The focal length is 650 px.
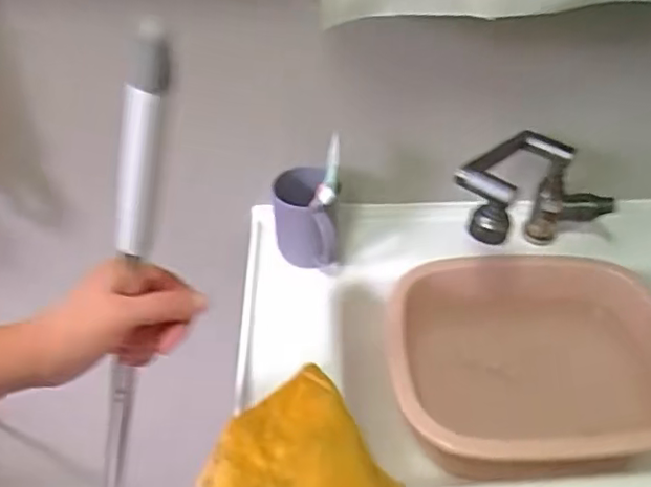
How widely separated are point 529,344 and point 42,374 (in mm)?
578

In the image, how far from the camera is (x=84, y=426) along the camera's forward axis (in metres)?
1.265

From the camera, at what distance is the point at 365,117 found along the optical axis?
2.696 ft

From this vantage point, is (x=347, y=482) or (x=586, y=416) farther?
(x=586, y=416)

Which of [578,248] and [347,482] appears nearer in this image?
[347,482]

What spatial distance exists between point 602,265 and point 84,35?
0.686 meters

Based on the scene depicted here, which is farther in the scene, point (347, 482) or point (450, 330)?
point (450, 330)

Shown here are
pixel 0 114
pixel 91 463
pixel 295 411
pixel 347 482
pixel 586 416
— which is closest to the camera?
pixel 347 482

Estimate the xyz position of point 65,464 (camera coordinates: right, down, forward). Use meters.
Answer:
(-0.477, 0.409, 1.320)

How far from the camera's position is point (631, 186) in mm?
913

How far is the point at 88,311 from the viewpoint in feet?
1.543

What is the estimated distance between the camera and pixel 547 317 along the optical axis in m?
0.834

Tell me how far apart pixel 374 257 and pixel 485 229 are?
0.223 metres

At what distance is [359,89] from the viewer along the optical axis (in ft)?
2.561

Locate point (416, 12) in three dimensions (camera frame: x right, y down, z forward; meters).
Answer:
(0.090, -0.228, 0.623)

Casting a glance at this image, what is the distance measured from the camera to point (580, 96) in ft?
2.515

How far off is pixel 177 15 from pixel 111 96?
0.152 meters

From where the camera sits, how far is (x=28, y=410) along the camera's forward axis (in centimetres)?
124.1

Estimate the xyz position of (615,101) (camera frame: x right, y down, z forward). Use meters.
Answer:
(0.369, -0.181, 0.782)

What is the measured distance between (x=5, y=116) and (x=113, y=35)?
0.786 ft

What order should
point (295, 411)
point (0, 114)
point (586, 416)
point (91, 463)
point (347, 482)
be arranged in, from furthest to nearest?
1. point (91, 463)
2. point (0, 114)
3. point (586, 416)
4. point (295, 411)
5. point (347, 482)

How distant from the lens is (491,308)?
2.756 feet

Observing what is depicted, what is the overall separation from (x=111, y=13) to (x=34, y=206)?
38.4cm
